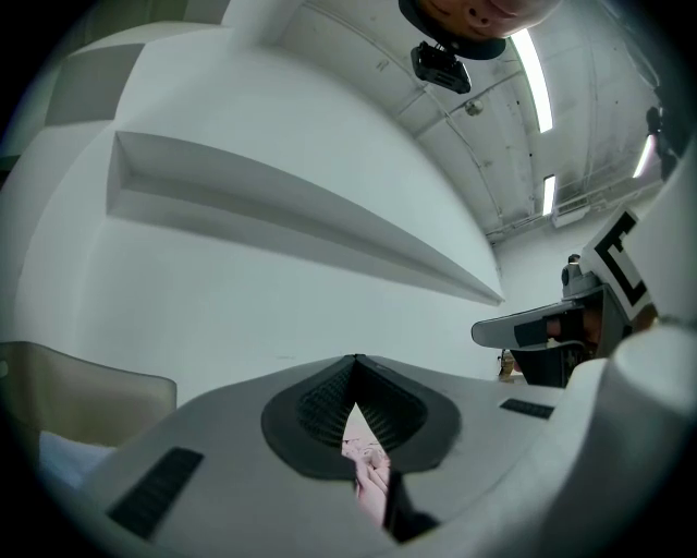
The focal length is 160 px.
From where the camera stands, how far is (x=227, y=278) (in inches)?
13.73

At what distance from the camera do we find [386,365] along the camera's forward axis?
0.300 ft

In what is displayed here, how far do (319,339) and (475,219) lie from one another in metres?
3.036

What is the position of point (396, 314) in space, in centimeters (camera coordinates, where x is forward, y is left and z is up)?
(69.5, -20.0, -15.8)

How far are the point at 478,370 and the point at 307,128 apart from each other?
2.236m

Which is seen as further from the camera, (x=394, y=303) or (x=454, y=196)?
(x=454, y=196)

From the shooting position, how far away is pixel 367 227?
22.92 inches

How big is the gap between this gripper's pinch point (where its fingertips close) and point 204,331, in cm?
39.0

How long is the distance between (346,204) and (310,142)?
238 mm

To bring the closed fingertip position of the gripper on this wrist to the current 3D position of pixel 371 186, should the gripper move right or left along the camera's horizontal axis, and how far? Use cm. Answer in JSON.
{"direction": "right", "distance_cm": 6.6}

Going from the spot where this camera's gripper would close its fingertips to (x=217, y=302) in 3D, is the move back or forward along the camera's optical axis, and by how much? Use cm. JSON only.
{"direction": "forward", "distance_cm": 21.2}

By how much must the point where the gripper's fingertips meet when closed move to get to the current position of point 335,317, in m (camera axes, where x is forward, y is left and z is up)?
(0.401, 0.057, -0.071)

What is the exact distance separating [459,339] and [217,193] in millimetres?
1575

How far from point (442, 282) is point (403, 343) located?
2.140 feet

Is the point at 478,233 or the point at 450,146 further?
the point at 478,233

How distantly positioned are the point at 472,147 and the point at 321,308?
2400 mm

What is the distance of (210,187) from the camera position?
0.345 meters

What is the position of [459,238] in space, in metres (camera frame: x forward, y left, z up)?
(1.136, -0.845, 0.317)

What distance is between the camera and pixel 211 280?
32.4 centimetres

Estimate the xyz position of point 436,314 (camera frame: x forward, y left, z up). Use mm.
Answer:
(925, -517, -220)

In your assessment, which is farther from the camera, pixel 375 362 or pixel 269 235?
pixel 269 235

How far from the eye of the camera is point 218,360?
29.0 cm

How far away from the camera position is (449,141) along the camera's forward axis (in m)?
1.346

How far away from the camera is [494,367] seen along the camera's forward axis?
1.844 meters

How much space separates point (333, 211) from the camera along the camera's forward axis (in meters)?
0.499

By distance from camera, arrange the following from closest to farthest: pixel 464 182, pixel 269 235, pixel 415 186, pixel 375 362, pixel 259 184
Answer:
pixel 375 362
pixel 259 184
pixel 269 235
pixel 415 186
pixel 464 182

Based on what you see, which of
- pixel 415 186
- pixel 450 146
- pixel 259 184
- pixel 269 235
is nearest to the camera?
pixel 259 184
